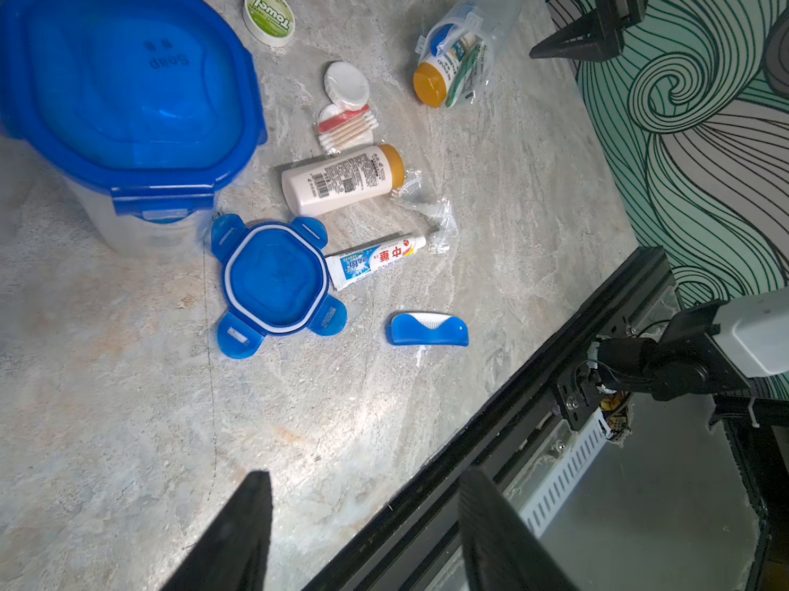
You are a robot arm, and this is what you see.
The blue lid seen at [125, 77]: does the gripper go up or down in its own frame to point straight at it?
It's up in the gripper's frame.
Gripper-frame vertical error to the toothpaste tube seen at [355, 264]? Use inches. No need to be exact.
It's 2 in down.
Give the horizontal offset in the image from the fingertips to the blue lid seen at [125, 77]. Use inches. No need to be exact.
That's 3 in left.
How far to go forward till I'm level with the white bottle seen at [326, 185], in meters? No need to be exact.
Roughly 0.25 m.
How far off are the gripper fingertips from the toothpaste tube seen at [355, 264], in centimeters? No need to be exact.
Around 24 cm, I'd say.
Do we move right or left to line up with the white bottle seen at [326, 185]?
Left, as far as I can tell.
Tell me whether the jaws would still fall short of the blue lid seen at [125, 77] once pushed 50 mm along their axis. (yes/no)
Yes
